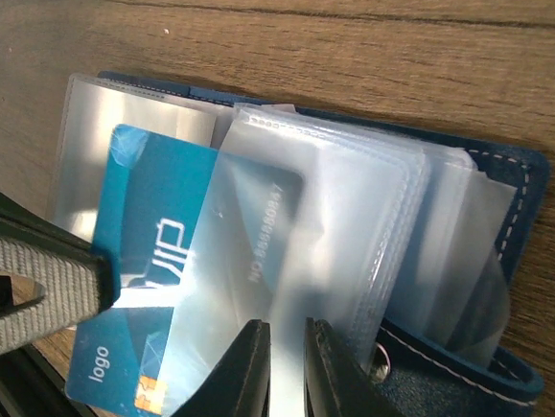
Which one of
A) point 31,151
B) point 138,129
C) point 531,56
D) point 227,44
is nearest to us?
point 531,56

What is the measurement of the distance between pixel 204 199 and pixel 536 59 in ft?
0.266

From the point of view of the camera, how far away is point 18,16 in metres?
0.207

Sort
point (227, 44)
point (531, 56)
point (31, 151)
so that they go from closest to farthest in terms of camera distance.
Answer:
point (531, 56), point (227, 44), point (31, 151)

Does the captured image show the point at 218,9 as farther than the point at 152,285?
Yes

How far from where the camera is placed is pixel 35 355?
211 millimetres

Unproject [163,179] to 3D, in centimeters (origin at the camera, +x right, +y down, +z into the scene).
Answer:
(-3.0, -0.8, 9.8)

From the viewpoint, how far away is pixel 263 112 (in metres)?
0.094

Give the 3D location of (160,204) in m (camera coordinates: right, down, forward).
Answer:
(-0.031, -0.001, 0.099)

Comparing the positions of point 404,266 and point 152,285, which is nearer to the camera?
point 404,266

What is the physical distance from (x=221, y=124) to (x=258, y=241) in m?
0.040

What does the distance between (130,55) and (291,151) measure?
10.1 cm

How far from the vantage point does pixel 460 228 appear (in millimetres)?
74

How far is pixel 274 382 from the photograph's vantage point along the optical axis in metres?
0.092

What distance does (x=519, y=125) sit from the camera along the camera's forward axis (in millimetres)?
78

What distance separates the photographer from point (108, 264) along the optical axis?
104 mm

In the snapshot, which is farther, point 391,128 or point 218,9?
point 218,9

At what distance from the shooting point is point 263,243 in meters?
0.095

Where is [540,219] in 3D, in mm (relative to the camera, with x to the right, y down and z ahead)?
(54, 2, 76)

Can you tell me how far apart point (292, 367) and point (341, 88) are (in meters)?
0.073

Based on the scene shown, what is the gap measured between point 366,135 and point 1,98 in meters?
0.236

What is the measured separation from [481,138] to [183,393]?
0.102 meters

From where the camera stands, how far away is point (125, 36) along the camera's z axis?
0.153 meters
